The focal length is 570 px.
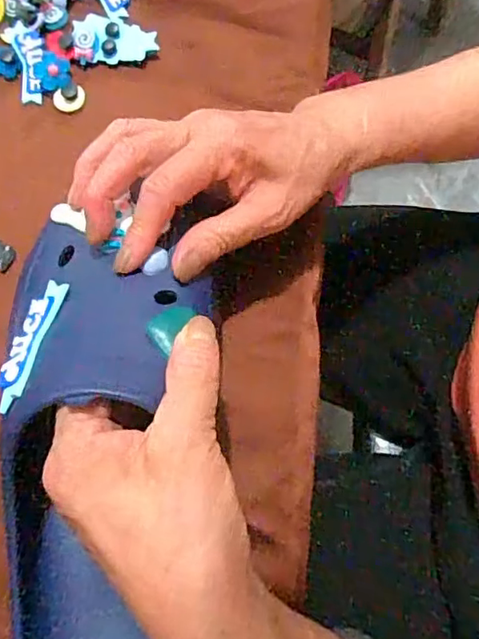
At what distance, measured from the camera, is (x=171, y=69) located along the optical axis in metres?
0.368

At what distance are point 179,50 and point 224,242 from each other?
0.183m

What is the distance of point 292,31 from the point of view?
0.376 meters

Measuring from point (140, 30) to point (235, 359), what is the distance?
23.8 cm

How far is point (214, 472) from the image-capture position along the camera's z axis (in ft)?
0.702

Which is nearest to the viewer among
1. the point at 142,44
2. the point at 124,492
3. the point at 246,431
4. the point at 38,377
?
the point at 124,492

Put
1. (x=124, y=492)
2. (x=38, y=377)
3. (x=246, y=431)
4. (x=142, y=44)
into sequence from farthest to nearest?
(x=142, y=44) > (x=246, y=431) > (x=38, y=377) > (x=124, y=492)

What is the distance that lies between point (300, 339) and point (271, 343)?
0.018 metres

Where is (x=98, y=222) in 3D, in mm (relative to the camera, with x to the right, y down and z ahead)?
(-67, -47, 259)

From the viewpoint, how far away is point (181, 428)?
0.706ft

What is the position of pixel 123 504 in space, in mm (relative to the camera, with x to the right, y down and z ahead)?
(-41, 63, 207)

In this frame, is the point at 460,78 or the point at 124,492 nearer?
the point at 124,492

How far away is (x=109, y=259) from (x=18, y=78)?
187 millimetres

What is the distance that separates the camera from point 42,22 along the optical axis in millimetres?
369

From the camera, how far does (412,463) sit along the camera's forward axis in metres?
0.448

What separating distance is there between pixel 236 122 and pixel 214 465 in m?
0.152

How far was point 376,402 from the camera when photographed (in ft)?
1.524

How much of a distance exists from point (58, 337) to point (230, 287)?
0.345 feet

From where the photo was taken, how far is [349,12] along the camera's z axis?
3.148 ft

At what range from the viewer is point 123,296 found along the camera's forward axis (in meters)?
0.264

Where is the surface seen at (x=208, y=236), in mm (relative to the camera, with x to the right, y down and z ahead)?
(-15, -41, 266)
